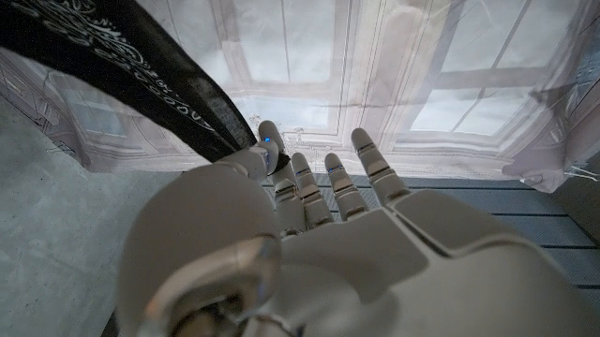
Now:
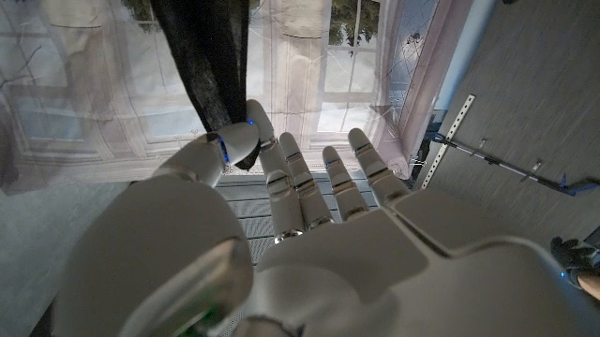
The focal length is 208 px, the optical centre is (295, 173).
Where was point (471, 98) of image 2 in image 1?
out of view
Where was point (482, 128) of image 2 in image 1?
out of view
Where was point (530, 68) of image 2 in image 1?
out of view
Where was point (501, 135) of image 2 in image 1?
out of view
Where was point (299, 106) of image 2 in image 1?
[387, 95]
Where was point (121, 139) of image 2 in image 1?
[160, 136]
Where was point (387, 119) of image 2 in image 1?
[557, 111]
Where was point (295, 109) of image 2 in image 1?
[380, 99]
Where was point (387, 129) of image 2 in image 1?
[550, 130]
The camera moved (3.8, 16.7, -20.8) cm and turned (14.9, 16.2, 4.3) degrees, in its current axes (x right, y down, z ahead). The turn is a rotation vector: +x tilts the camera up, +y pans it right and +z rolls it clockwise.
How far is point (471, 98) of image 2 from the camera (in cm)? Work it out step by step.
In image 1: out of view, so can't triangulate
Estimated depth: about 147.5 cm
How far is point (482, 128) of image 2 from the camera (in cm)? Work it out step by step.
In image 1: out of view, so can't triangulate
Estimated depth: about 143.4 cm
